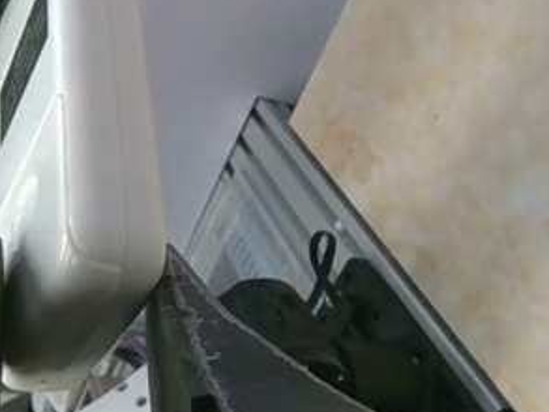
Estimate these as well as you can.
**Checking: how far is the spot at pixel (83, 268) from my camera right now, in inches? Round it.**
4

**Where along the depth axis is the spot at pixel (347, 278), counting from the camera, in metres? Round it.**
0.60

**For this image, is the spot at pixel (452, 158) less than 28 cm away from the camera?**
no

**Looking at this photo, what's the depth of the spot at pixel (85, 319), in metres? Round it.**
0.12

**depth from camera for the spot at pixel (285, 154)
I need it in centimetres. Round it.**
70

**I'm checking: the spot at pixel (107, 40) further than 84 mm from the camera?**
yes

